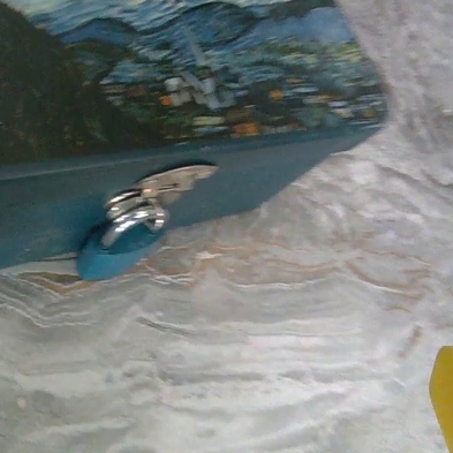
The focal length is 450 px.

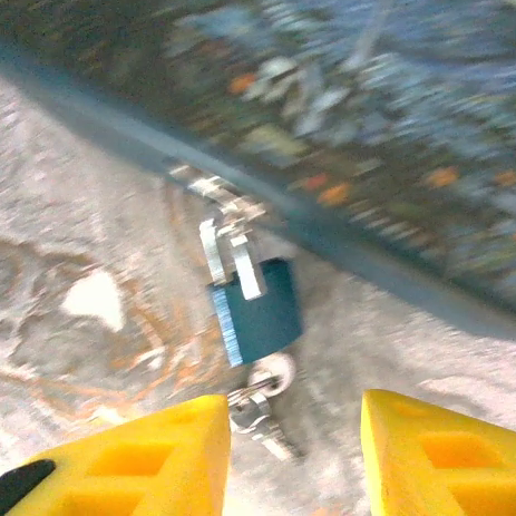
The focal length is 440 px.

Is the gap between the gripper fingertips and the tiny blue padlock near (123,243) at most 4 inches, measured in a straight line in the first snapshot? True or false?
true

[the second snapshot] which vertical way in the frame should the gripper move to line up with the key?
down

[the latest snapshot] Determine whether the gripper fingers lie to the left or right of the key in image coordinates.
right

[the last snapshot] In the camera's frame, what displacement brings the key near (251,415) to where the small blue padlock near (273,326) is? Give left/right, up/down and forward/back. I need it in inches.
right: 0.3 inches / up: 1.2 inches / back: 0.4 inches

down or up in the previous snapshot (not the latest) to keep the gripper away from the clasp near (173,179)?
down

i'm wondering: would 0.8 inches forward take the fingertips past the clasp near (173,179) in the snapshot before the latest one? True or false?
false

